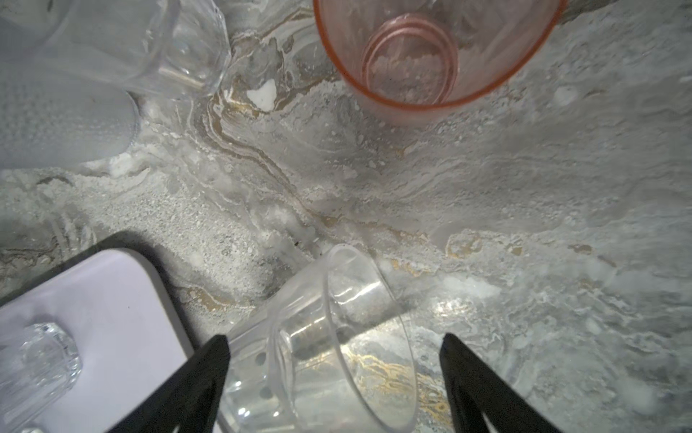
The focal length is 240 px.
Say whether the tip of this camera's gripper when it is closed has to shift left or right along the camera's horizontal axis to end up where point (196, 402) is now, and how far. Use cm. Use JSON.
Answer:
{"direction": "left", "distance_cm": 4.5}

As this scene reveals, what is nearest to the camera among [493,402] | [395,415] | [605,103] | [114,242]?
[493,402]

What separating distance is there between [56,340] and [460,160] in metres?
0.359

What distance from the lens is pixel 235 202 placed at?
0.176 m

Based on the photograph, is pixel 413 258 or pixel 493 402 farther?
pixel 413 258

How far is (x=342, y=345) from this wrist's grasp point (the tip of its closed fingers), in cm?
8.8

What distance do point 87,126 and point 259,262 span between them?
0.129 m

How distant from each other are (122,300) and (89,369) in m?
0.082

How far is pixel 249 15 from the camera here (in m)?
0.160

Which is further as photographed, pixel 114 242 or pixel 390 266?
pixel 114 242

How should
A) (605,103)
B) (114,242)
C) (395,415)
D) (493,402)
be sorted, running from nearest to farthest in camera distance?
(493,402)
(605,103)
(395,415)
(114,242)

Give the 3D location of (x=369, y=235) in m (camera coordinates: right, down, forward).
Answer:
(0.023, 0.015, 0.162)

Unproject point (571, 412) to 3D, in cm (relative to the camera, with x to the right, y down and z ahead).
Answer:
(14.8, 11.7, 15.2)

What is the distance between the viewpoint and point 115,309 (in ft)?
0.667

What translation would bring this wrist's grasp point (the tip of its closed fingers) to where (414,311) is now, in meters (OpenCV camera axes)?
(0.052, 0.011, 0.067)

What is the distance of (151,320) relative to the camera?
0.197 metres

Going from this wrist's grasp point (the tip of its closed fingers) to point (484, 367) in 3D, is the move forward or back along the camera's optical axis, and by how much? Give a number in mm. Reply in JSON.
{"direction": "back", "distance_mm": 20}

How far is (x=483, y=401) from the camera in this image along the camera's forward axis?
2.76 inches

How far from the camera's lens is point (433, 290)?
0.519 feet

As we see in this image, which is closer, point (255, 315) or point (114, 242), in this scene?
point (255, 315)

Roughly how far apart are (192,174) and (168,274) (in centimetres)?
7.9

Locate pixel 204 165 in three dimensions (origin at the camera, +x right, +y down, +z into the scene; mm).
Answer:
(-96, -31, 177)

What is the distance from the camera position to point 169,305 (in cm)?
18.9

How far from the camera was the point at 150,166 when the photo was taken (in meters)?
0.186

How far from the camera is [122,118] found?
16.7cm

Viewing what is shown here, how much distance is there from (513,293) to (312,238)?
0.131 m

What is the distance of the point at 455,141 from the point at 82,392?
37.3 cm
